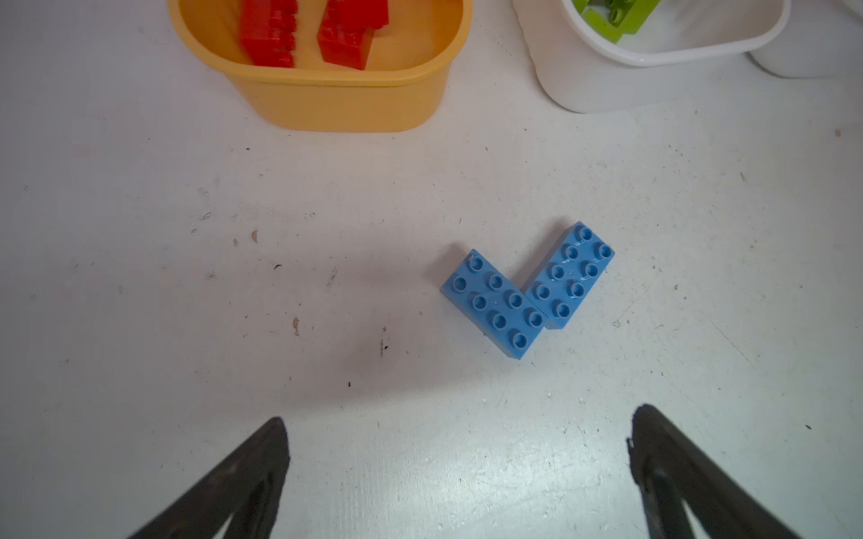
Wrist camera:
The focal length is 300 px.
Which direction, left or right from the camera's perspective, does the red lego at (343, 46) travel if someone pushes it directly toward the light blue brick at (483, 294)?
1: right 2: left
1
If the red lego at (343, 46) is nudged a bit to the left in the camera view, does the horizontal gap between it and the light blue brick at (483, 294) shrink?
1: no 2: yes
1
